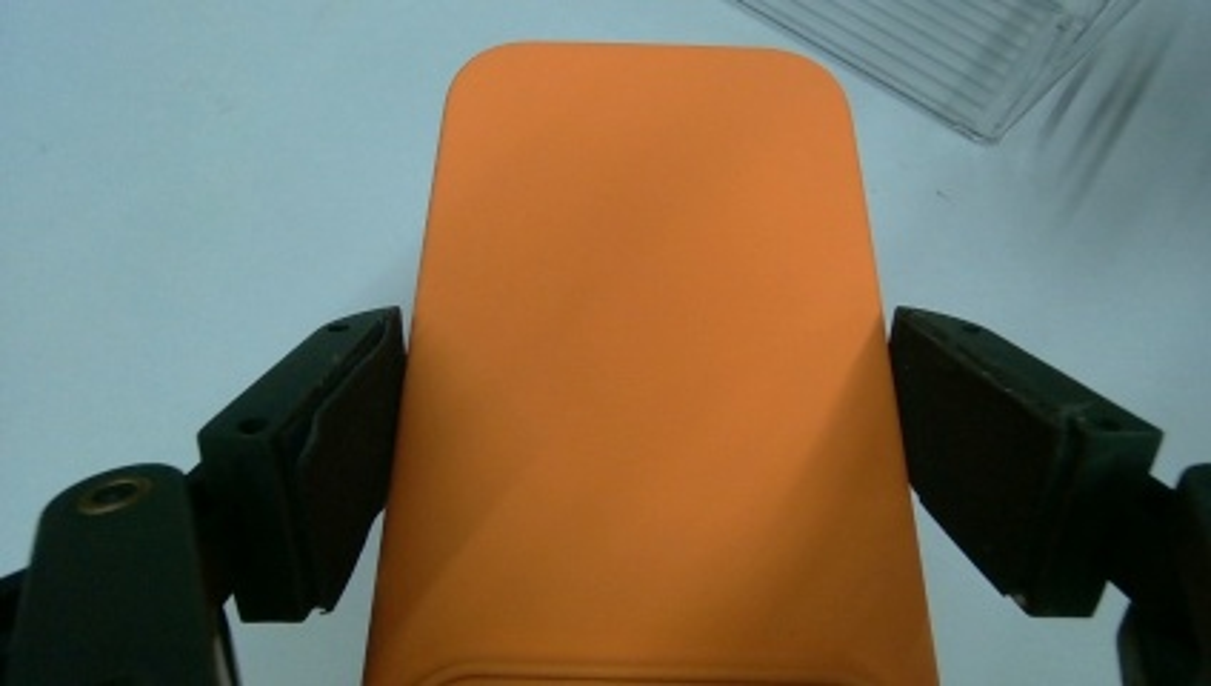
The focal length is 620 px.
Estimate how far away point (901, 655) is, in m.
0.076
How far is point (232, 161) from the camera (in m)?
0.226
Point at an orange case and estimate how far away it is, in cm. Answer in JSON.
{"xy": [649, 533], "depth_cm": 7.9}
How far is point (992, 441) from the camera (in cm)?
7.3
